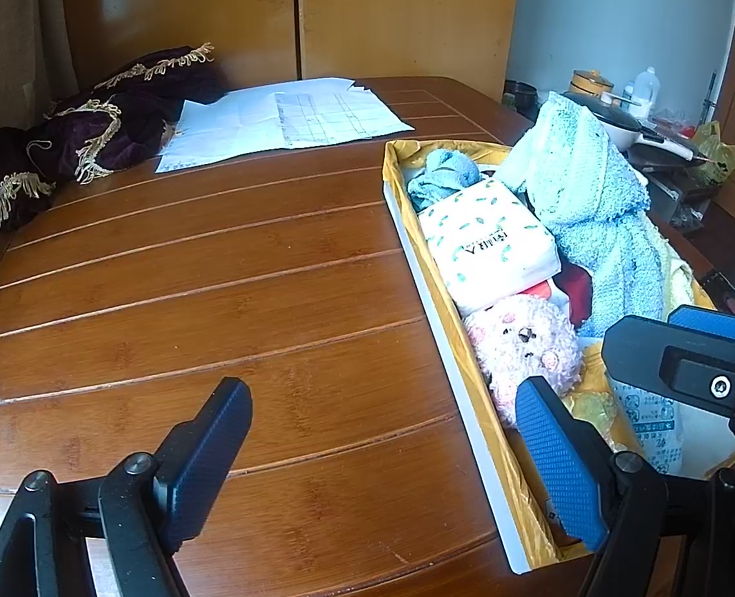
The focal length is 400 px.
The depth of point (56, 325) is 8.6 inches.
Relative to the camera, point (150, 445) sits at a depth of 6.7 inches.
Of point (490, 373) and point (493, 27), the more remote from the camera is point (493, 27).
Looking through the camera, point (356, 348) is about 8.6 inches away.
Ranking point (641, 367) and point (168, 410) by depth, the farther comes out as point (168, 410).
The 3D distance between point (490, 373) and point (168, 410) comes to 6.4 inches.
